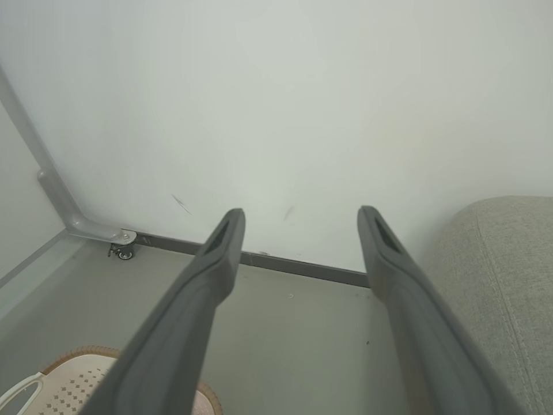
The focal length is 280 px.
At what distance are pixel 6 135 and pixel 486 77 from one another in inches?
34.32

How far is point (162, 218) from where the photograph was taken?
2.337 feet

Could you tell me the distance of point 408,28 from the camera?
12.88 inches

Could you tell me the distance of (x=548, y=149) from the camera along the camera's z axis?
352 millimetres

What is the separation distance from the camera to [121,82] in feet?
1.67

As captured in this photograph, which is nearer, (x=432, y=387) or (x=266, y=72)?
(x=432, y=387)

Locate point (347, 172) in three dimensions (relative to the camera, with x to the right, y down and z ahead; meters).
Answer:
(0.121, -0.059, 0.476)

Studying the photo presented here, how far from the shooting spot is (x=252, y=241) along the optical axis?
66.3 centimetres

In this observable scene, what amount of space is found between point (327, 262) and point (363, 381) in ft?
0.77

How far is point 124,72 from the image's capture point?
493 mm

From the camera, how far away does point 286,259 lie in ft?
2.19

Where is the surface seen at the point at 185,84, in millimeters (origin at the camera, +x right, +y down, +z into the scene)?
(-148, -203, 471)

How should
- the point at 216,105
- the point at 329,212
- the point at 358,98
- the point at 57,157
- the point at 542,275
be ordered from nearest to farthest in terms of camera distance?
1. the point at 542,275
2. the point at 358,98
3. the point at 216,105
4. the point at 329,212
5. the point at 57,157

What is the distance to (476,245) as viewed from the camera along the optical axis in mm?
311

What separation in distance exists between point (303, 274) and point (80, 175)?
23.52 inches

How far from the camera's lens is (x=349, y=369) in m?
0.51

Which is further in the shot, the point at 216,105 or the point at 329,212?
the point at 329,212

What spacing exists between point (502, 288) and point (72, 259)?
93.0 cm

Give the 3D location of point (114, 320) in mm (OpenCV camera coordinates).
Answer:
(-352, 246, 625)

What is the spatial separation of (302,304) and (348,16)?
532 mm

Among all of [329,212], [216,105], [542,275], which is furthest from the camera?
[329,212]

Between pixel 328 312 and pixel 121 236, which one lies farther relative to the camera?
pixel 121 236

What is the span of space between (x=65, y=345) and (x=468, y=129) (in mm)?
820
